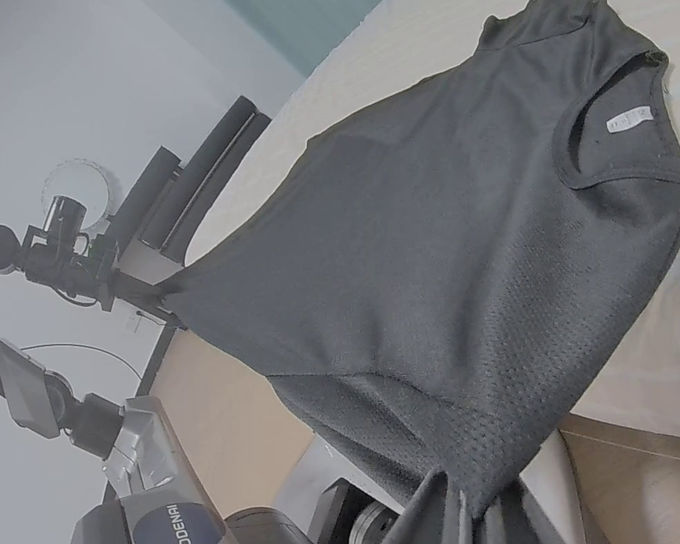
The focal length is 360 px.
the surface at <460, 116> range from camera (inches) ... 13.3
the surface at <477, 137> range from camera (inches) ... 11.5
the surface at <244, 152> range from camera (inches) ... 100.6
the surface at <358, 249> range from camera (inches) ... 13.5
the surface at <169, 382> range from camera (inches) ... 87.8
